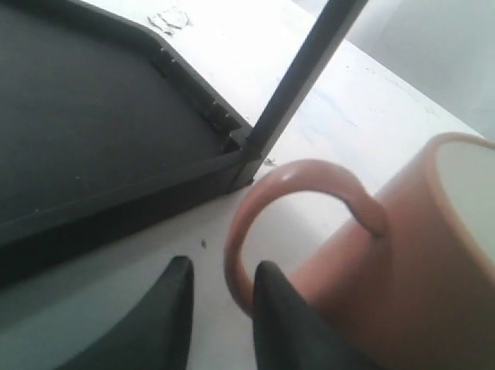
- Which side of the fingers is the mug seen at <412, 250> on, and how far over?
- Right 5.0 cm
